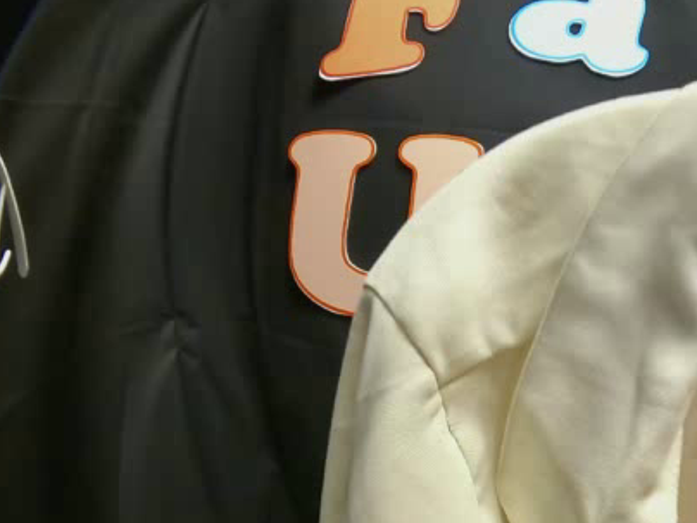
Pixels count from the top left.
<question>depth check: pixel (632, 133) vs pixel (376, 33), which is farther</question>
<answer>Pixel (376, 33)</answer>
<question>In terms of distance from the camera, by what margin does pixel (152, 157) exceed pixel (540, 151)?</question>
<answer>About 74.4 cm</answer>
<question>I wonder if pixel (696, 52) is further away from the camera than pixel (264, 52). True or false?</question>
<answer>False</answer>
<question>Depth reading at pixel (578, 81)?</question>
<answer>About 71.4 cm</answer>
